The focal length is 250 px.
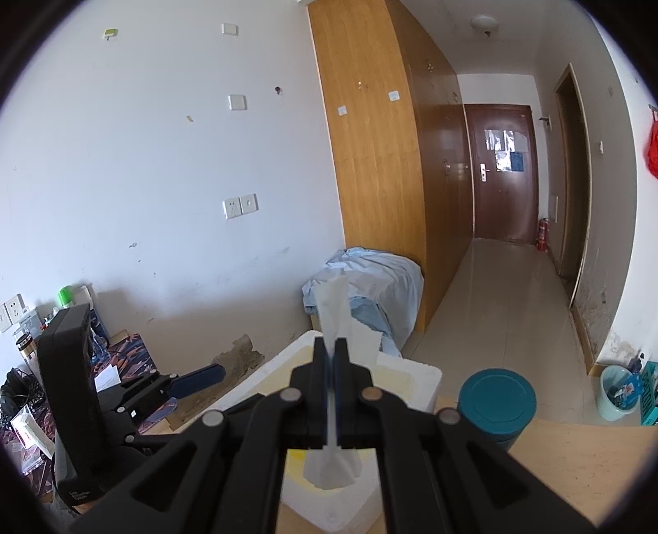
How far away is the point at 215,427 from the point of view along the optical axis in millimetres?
62

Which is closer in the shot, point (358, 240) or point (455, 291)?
point (358, 240)

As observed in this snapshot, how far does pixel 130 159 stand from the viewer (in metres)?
0.642

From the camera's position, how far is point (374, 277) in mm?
1376

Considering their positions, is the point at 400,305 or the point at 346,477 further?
the point at 400,305

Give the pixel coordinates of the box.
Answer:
[411,370]

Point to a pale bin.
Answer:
(617,390)

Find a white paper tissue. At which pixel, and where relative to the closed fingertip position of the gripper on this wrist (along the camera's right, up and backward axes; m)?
[335, 304], offset (0.002, 0.024, 0.004)

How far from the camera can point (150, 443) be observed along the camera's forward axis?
0.100 meters

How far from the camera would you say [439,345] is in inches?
59.22

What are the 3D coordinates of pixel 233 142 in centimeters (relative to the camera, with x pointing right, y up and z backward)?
(-44.3, 63.1, -97.9)

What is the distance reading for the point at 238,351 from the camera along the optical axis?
118.4 centimetres

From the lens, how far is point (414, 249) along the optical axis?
4.836 feet

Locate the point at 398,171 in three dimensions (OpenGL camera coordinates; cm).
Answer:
(39.7, 61.9, -132.0)

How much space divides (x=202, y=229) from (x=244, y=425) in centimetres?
105.6

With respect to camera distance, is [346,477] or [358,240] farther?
[358,240]

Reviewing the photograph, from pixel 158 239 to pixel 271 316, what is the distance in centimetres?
71.9

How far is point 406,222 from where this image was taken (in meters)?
1.433

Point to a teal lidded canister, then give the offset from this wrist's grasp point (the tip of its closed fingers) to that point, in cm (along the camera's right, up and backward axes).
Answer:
[496,399], offset (15.9, -7.8, -5.4)

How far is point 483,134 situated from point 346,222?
2.781m

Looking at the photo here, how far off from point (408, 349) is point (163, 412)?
4.733 ft
